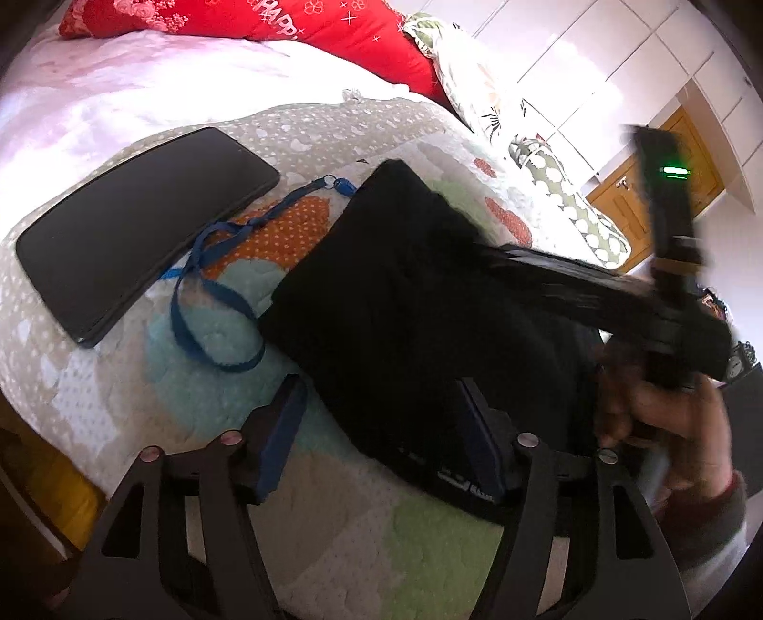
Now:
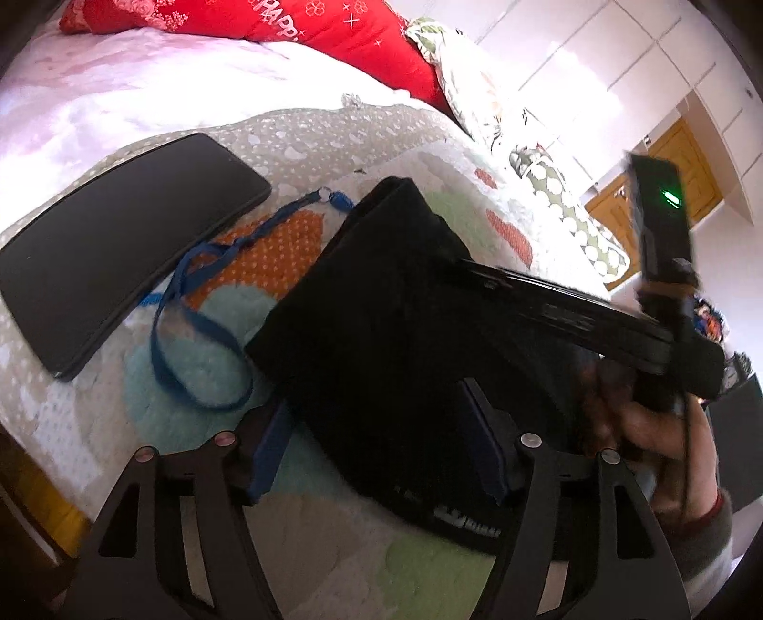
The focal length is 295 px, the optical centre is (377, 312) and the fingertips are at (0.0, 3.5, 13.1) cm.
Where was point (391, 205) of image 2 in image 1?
[390, 186]
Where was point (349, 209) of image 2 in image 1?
[352, 193]
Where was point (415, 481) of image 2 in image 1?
[418, 447]
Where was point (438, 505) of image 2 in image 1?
[441, 468]
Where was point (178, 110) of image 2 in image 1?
[186, 107]
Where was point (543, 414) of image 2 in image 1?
[548, 391]
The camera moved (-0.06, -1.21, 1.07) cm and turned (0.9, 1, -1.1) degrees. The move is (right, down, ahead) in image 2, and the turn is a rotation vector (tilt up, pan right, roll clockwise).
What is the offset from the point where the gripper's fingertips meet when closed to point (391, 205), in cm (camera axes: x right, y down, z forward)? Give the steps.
Same point in image 1: (390, 186)
Lens distortion: too large to triangulate
Depth by eye ~ 14.4 cm
Right of the camera ~ 0.7 cm
Down from the camera ~ -5.4 cm
Offset = (right, down, depth) - fingertips = (0.7, -5.4, 14.4) - (0.0, 3.5, 13.1) = (0.7, -8.9, 1.3) cm
Would closing now pinch that exact spot? no
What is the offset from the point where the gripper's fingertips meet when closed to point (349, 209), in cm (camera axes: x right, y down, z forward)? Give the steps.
Same point in image 1: (352, 193)
Lens distortion: too large to triangulate
Depth by eye ~ 19.0 cm
Right of the camera ~ -1.9 cm
Down from the camera ~ -7.0 cm
Offset = (right, down, depth) - fingertips = (-1.9, -7.0, 19.0) - (0.0, 3.5, 13.1) = (-1.9, -10.5, 5.9) cm
Would closing now pinch that exact spot? no
